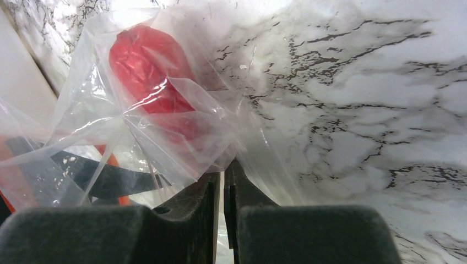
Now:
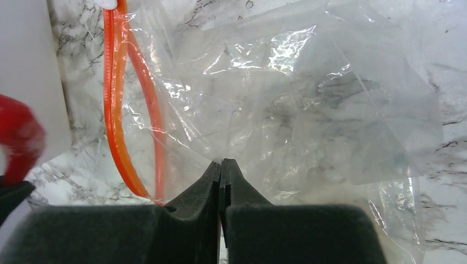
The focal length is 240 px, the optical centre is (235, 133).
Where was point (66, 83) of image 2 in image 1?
[39, 62]
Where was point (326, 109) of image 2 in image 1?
[312, 86]
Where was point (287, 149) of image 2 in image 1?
[264, 145]
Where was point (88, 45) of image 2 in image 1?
[29, 12]
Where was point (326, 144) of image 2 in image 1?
[319, 144]
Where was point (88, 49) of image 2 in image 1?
[32, 17]
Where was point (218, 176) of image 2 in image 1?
on the gripper
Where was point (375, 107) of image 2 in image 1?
[410, 81]
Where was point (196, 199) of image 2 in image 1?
on the gripper
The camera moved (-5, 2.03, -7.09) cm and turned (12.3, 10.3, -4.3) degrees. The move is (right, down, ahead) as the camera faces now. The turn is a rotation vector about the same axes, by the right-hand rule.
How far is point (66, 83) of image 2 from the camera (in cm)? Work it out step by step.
Same point in image 1: (39, 62)
Lens distortion: small
Without the rotation = (39, 62) rotated by (-12.3, -10.3, 4.3) degrees = (-27, 90)
Parallax in x = -27 - 66 = -93 px
Pixels from centre = -27 - 235 = -262 px
Depth = (focal length * move right - pixels from centre * move ahead) / parallax = (240 * (-5) - (-262) * (-7.09)) / (-93) = (-1200 - 1857.58) / (-93) = -3057.58 / (-93) = 32.9 cm
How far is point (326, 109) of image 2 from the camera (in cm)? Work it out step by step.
Same point in image 1: (312, 86)
Lens distortion: small
Without the rotation = (312, 86) rotated by (-12.3, -10.3, 4.3) degrees = (267, 143)
Parallax in x = 267 - 326 = -59 px
Pixels from centre = 267 - 235 = 32 px
Depth = (focal length * move right - pixels from centre * move ahead) / parallax = (240 * (-5) - 32 * (-7.09)) / (-59) = (-1200 - (-226.88)) / (-59) = -973.12 / (-59) = 16.5 cm
